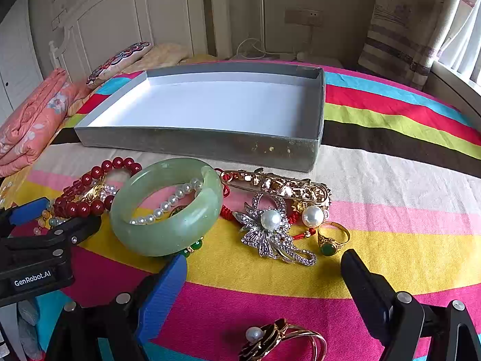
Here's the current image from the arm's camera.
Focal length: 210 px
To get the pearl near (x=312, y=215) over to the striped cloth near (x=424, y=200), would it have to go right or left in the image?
right
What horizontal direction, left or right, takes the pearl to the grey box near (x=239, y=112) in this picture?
left
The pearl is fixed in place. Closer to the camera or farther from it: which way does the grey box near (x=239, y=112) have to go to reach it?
closer
